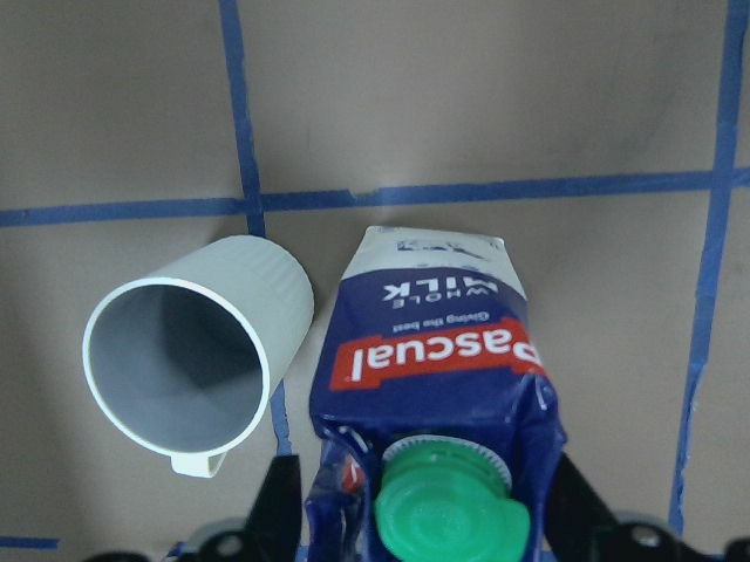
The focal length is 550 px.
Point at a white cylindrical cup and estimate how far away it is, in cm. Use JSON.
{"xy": [191, 344], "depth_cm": 30.0}
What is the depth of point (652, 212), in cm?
27.9
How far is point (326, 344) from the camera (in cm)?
16.8
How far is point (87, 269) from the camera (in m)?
0.322
